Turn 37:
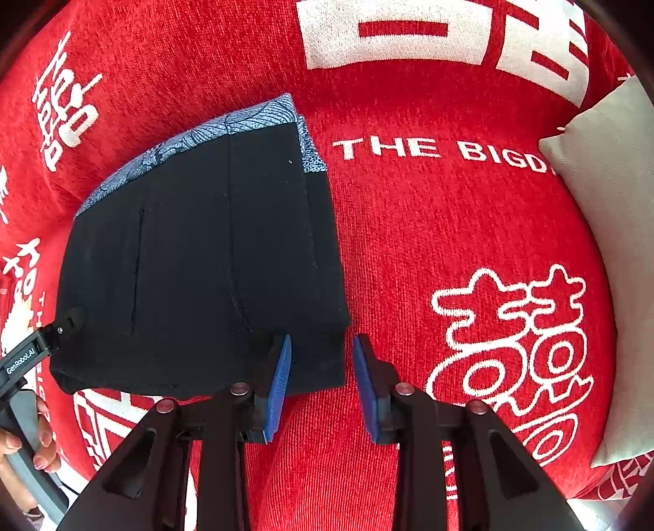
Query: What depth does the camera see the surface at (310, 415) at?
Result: approximately 138mm
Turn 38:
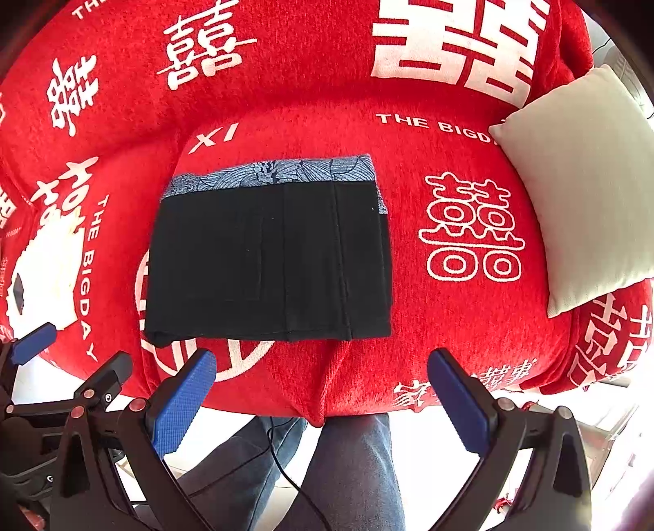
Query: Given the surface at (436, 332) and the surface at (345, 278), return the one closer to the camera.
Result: the surface at (345, 278)
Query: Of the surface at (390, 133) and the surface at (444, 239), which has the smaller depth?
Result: the surface at (444, 239)
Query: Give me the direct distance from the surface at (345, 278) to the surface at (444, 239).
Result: approximately 165mm
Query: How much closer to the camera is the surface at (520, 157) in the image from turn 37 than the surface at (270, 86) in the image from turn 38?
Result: 150mm
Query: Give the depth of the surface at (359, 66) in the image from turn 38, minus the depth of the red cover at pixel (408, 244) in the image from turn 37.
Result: 126mm
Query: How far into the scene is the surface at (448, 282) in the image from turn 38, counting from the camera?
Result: approximately 295mm
